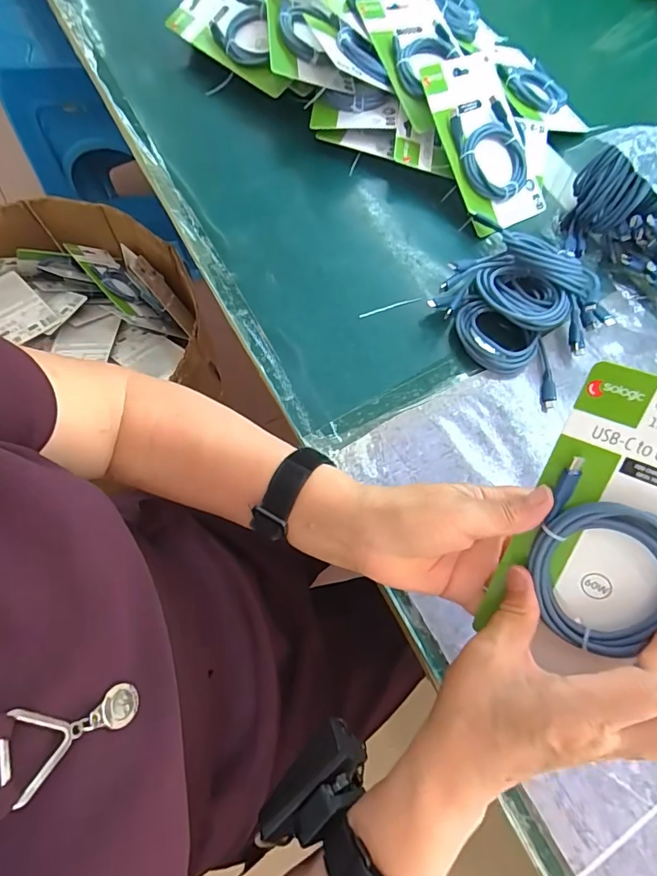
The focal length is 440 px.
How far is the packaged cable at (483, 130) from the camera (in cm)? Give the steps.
Opposite edges: (454, 58), (517, 224)
Actual size ≈ 19.2 cm
Size in the image = √((517 − 454)² + (224 − 58)²) = 178 px
Distance from the camera = focal length × actual size / size in the image = 440 × 19.2 / 178 = 47.5 cm
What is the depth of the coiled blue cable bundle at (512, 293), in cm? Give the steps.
Opposite edges: (469, 357), (589, 267)
Actual size ≈ 14.5 cm
Size in the image = √((589 − 469)² + (357 − 267)²) = 150 px
Distance from the camera = focal length × actual size / size in the image = 440 × 14.5 / 150 = 42.5 cm
